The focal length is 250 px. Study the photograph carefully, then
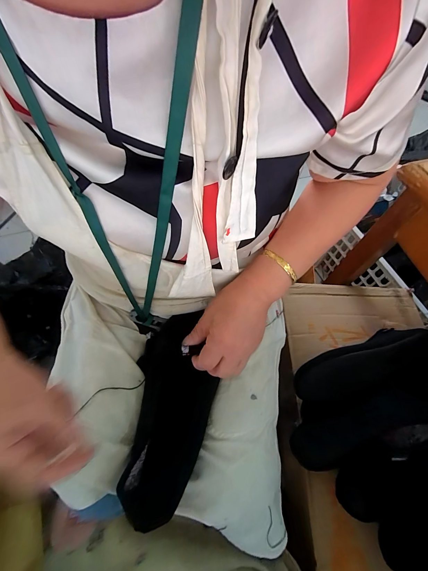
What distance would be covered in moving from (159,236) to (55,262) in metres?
0.69

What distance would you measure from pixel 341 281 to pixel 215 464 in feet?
1.71

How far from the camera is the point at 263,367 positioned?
0.37 metres

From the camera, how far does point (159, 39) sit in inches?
4.78

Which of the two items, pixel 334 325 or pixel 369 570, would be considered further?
pixel 334 325

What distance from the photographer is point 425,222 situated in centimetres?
39.4

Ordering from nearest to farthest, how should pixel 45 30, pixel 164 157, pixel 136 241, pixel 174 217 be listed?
pixel 45 30, pixel 164 157, pixel 174 217, pixel 136 241

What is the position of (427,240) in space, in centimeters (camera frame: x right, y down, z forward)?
(34.0, -7.1, 39.8)

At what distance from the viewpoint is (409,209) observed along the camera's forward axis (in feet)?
1.37

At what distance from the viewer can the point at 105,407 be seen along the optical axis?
32.5 cm

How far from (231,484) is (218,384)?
111 mm

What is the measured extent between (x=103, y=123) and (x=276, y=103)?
0.10 meters

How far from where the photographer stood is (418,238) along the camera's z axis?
0.41 m

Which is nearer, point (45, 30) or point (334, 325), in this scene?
point (45, 30)

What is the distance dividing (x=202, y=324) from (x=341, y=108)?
0.25 metres

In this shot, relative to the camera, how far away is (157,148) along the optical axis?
0.16m

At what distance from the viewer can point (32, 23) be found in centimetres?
11.7

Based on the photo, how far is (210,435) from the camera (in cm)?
32.1

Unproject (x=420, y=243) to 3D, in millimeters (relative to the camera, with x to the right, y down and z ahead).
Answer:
(341, -69, 413)

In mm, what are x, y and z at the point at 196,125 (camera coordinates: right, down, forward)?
(-11, -96, 150)

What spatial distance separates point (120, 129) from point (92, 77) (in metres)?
0.03

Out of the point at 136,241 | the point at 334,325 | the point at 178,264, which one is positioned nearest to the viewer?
the point at 136,241

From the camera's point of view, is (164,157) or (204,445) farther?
(204,445)
